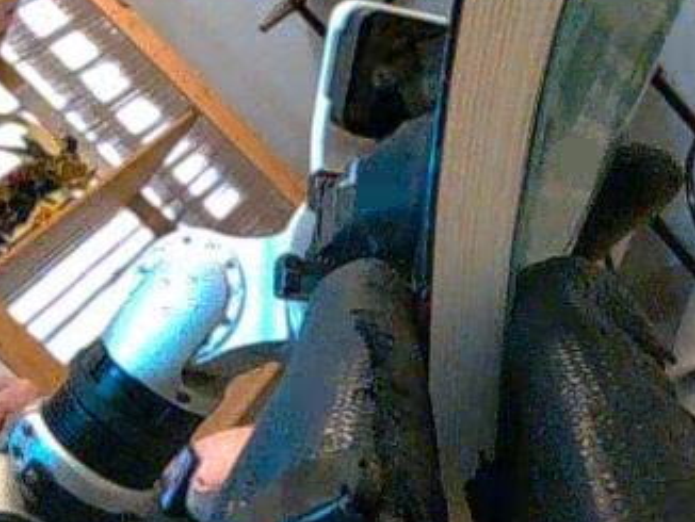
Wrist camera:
Q: Answer this for the image: the spot at column 551, row 137 closer to the camera than the spot at column 77, row 378?
A: Yes.
Q: What's the camera depth reading for the spot at column 502, row 35 in cm?
A: 6.5 centimetres.
Q: For this image, determine the depth of the spot at column 465, row 214. Use cm.
A: 7.1 centimetres.
Q: Not the pixel distance, the real one: how far is the spot at column 502, row 35 from the spot at column 640, row 365 in cm?
A: 2.9 centimetres.
Q: Work out how far the spot at column 77, row 378 is from the spot at column 551, row 137. Use cm.
A: 32.0 centimetres.
Q: How far off is the spot at column 489, row 143 from whoever took this picture in cm?
A: 6.8 centimetres.
Q: What is the depth value of the spot at column 653, row 416 in cm?
A: 6.4 centimetres.
Q: Tell me the distance from the camera to the spot at column 640, row 365. Use cm.
A: 7.0 centimetres.
